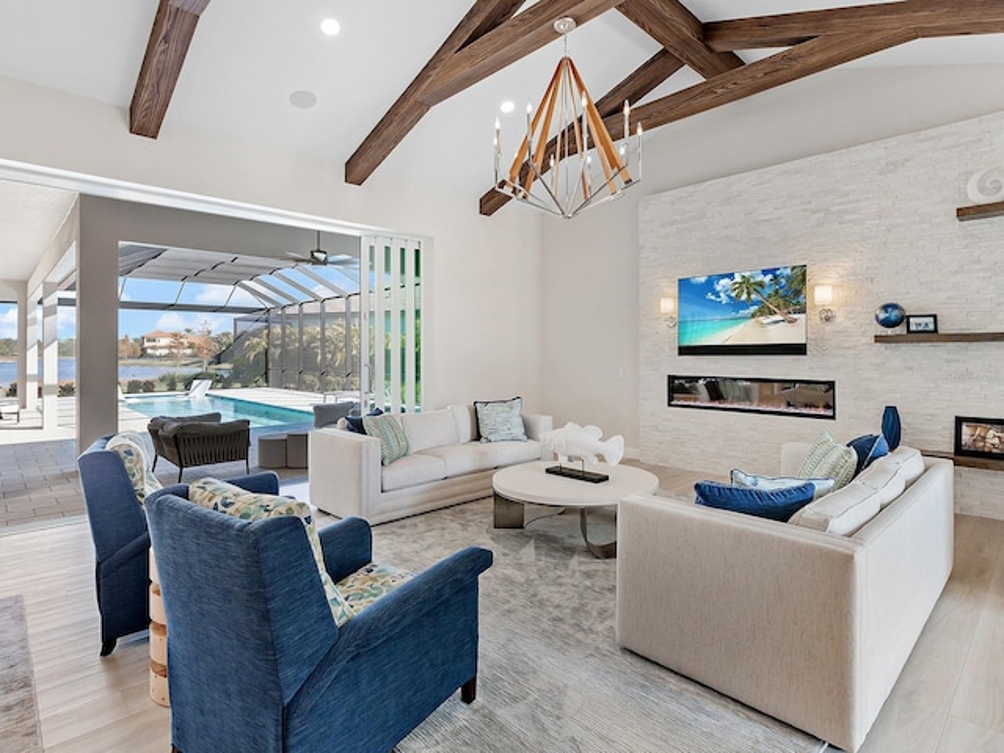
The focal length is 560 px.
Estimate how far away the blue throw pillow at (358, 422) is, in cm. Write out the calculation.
Edge pixels: (345, 423), (383, 413)
Real span ≈ 32.8 cm
Span in pixels = √((383 - 345)² + (423 - 413)²) = 39 px
Depth = focal length × real span / span in pixels = 560 × 32.8 / 39 = 471.0 cm
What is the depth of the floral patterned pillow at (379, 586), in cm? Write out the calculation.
Edge pixels: (349, 609), (410, 572)
Real span ≈ 26.7 cm
Span in pixels = √((410 - 349)² + (609 - 572)²) = 71 px
Depth = focal length × real span / span in pixels = 560 × 26.7 / 71 = 210.6 cm
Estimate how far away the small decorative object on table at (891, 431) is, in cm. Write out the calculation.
Edge pixels: (891, 405), (891, 451)
Real span ≈ 38.0 cm
Span in pixels = 451 - 405 = 46 px
Depth = focal length × real span / span in pixels = 560 × 38.0 / 46 = 462.6 cm
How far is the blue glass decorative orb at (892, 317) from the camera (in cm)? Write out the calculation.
Edge pixels: (874, 315), (906, 315)
Real span ≈ 26.2 cm
Span in pixels = 906 - 874 = 32 px
Depth = focal length × real span / span in pixels = 560 × 26.2 / 32 = 458.5 cm
